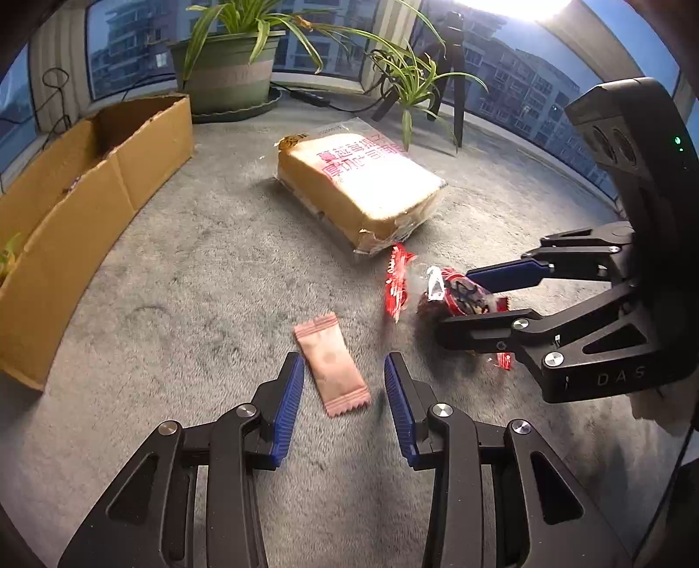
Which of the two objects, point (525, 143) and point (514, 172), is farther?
point (525, 143)

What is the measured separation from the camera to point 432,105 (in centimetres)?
34.5

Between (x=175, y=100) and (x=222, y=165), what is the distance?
3.46 inches

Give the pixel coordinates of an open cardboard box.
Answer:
(79, 218)

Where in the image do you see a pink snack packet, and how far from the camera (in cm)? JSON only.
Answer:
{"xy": [333, 365], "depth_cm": 12.8}

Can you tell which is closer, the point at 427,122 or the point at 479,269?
the point at 479,269

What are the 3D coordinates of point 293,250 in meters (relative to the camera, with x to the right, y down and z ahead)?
(-0.033, -0.025, 0.167)

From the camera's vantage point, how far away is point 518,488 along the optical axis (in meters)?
0.04

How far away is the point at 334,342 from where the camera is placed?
5.28 inches

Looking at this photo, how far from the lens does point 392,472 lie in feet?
0.35

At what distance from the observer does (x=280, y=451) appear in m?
0.07

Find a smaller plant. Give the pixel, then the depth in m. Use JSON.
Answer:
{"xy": [410, 88], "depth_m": 0.239}

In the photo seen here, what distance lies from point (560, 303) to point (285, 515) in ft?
0.88

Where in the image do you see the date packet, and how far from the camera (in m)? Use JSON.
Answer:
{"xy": [459, 297], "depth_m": 0.137}

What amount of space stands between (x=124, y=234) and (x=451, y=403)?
9.69 inches

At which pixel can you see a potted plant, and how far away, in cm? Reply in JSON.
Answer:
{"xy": [226, 74], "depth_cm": 20.9}

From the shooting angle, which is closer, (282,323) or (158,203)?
(282,323)

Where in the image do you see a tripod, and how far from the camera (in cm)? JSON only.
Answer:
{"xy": [456, 89], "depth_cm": 26.6}

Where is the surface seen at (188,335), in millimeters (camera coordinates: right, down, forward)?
(-83, 24, 124)

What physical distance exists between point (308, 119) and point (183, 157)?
0.540ft

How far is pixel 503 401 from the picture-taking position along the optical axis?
134 mm

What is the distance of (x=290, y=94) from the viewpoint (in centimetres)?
33.8

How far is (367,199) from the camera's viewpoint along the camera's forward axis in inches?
6.31
